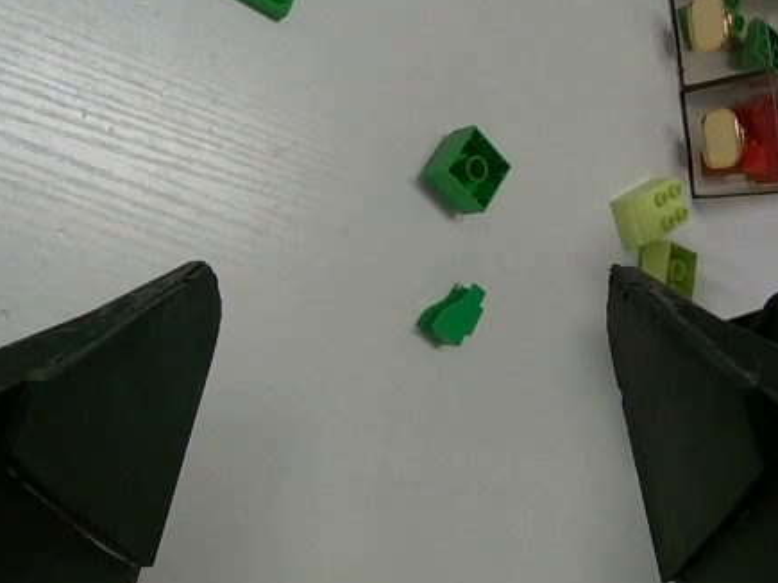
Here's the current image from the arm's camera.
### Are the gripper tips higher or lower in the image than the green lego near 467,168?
Lower.

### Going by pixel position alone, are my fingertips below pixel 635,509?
No.

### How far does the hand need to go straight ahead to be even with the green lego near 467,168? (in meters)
0.153 m.

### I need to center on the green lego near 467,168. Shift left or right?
Right.

